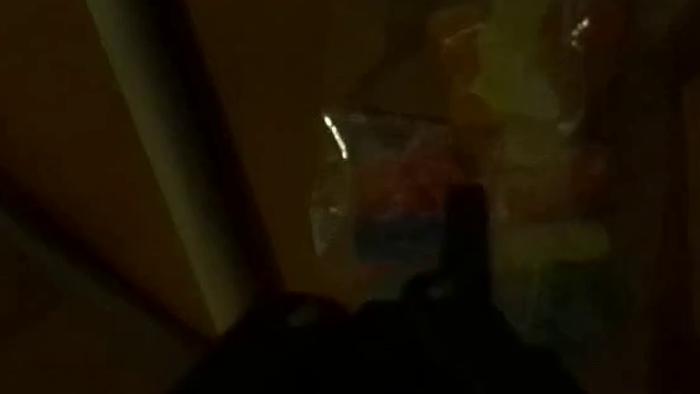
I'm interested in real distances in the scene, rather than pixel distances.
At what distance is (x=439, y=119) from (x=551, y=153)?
0.089ft

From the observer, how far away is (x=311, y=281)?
229 millimetres

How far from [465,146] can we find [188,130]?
0.210ft

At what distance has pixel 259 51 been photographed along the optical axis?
0.693 ft

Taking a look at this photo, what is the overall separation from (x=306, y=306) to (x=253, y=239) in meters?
0.106

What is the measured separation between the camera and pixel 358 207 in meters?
0.215

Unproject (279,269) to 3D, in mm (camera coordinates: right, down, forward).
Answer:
(-17, 18, 228)

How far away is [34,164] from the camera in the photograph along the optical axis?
8.59 inches

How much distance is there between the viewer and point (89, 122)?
215 mm

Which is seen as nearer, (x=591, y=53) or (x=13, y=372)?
(x=591, y=53)

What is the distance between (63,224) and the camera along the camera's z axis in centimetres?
22.4

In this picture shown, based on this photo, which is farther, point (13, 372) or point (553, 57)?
point (13, 372)

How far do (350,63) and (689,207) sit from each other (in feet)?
0.306

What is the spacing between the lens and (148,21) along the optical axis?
20.7 centimetres

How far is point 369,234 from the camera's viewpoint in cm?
21.5

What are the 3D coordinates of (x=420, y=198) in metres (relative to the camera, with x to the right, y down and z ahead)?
(0.017, 0.000, 0.210)

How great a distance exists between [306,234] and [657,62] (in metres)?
0.095

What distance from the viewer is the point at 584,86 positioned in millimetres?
199

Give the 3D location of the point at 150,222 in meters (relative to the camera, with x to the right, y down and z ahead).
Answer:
(-0.047, 0.006, 0.223)
